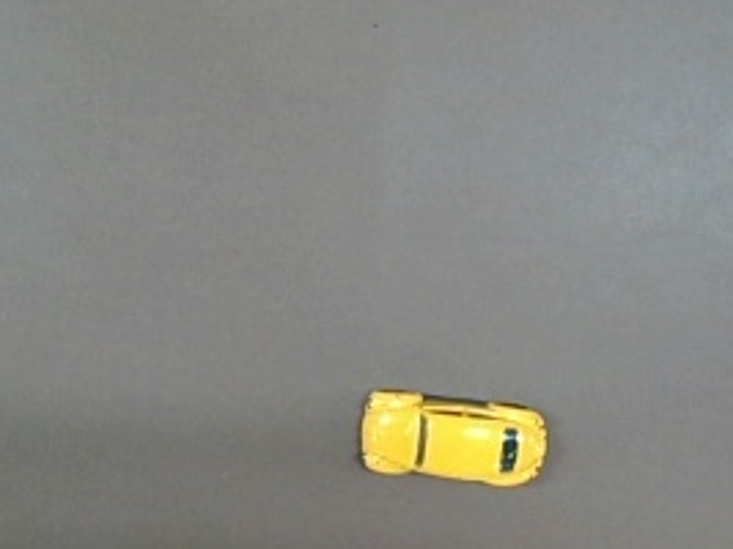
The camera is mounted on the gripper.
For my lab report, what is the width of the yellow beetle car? 4.5 centimetres
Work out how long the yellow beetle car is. 10.3 centimetres
